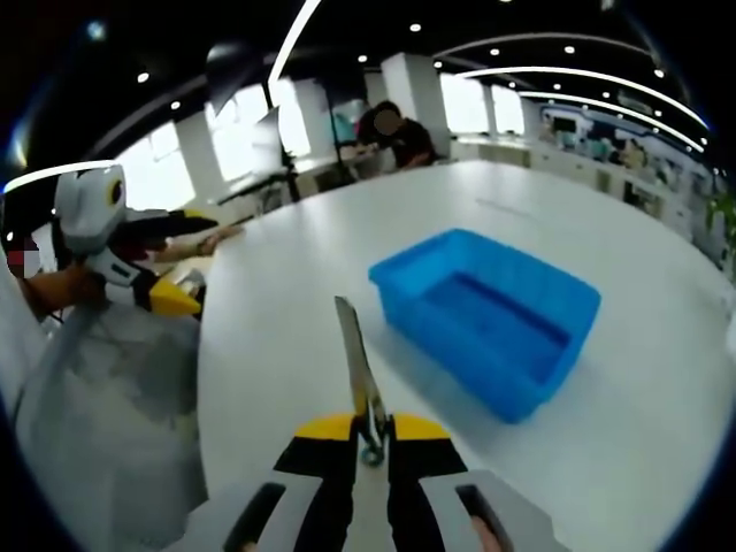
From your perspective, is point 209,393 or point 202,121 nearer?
point 209,393

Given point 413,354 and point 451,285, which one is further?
point 451,285

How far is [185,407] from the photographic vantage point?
0.18 m

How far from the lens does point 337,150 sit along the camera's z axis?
162.5 cm

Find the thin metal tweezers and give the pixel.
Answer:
(353,357)

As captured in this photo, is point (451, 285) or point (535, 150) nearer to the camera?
point (451, 285)

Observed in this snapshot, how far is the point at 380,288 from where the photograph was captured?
204 mm

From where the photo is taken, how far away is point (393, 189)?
2.096 ft

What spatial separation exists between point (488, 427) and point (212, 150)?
14.829 feet

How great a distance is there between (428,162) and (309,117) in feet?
9.31

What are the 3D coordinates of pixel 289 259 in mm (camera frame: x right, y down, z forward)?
(-134, -58, 386)

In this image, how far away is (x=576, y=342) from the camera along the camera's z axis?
0.11 meters

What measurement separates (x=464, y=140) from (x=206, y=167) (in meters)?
3.94

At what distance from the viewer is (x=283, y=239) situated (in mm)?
466

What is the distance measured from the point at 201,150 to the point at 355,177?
2.96 m

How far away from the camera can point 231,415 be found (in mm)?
167

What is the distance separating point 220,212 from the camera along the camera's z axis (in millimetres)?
3432

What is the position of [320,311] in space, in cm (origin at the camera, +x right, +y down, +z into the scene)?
(-5.5, 1.8, 26.2)
